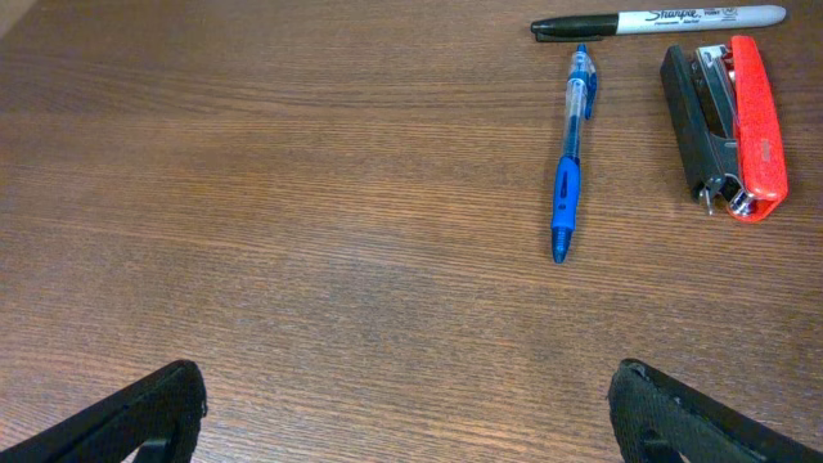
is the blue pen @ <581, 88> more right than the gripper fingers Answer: Yes
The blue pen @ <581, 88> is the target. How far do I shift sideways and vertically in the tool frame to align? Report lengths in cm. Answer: 9 cm right, 4 cm up
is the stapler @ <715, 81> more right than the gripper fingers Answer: Yes
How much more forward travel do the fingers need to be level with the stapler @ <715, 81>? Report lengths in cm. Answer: 15 cm
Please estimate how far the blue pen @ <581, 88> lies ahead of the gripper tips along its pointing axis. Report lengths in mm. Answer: 174 mm
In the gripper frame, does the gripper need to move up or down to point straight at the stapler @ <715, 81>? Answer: Up
